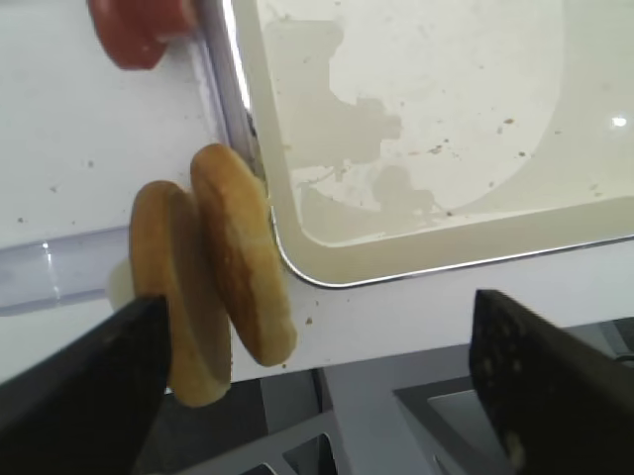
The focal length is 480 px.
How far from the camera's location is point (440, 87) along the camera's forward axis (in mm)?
216

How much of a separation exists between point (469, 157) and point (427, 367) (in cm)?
33.1

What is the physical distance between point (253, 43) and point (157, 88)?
4.7 cm

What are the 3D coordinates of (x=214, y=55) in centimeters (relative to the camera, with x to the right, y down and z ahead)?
(-4.5, -6.9, 21.1)

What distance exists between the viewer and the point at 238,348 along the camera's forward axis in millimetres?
261

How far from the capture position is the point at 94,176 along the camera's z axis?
8.92 inches

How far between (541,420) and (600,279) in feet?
0.646

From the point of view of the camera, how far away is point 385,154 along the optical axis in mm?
226

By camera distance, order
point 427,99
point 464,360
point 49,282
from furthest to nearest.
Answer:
point 464,360 → point 49,282 → point 427,99

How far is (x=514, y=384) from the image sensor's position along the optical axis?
98mm

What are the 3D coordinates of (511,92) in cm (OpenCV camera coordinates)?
(8.6, -5.5, 21.8)

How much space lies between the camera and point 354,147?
22.5 cm

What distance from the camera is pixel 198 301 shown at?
0.170 meters

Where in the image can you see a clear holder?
(50, 277)

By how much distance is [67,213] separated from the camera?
9.13 inches

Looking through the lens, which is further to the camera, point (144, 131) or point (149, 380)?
point (144, 131)

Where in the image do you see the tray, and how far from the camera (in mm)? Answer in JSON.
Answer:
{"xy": [417, 262], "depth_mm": 224}

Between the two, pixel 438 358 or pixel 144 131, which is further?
pixel 438 358
